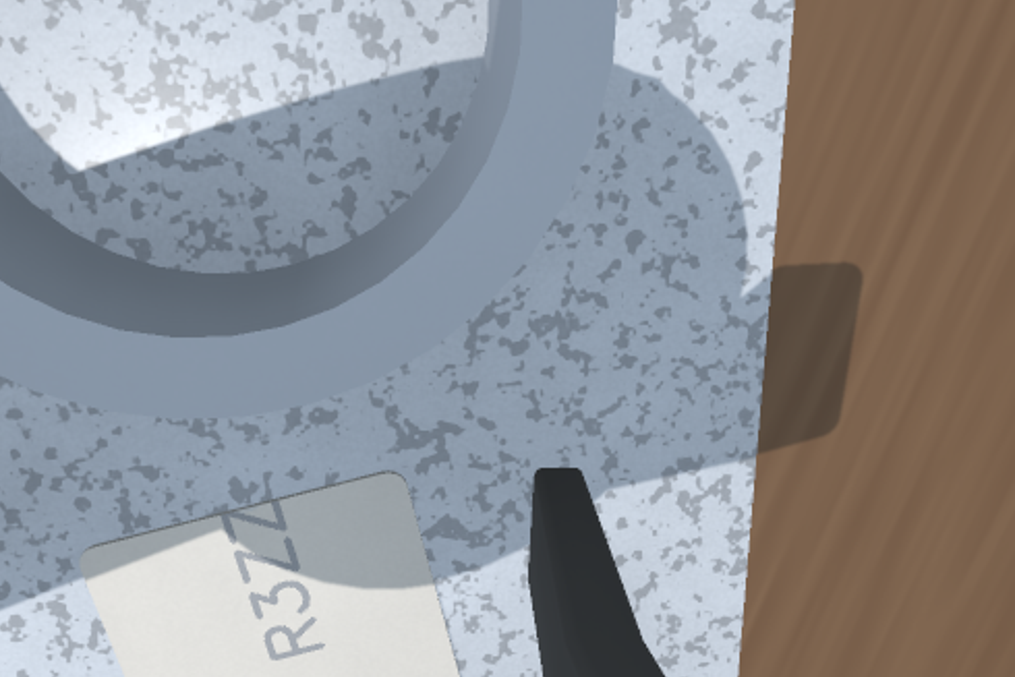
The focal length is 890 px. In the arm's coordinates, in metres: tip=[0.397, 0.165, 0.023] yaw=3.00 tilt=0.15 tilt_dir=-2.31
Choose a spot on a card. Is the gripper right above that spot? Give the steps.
Card: at (288, 640)
Where the gripper would land: (264, 482)
Offset right in the picture ≈ 0.003 m
Offset up in the picture ≈ -0.030 m
Picture right, in the arm's axes = (cos(yaw), sin(yaw)) = (cos(3.00), sin(3.00)) = (-0.990, 0.141)
Picture up, in the arm's axes = (-sin(yaw), cos(yaw)) = (-0.141, -0.990)
Move = offset right × picture right + offset up × picture up = 0.003 × (-0.990, 0.141) + (-0.030) × (-0.141, -0.990) = (0.001, 0.030) m
Target = tip + move = (0.397, 0.165) + (0.001, 0.030) = (0.398, 0.195) m
Distance to move = √(0.001² + 0.030²) = 0.030 m
Lined up (within 0.02 m)? 0.030 ≥ 0.02, so no
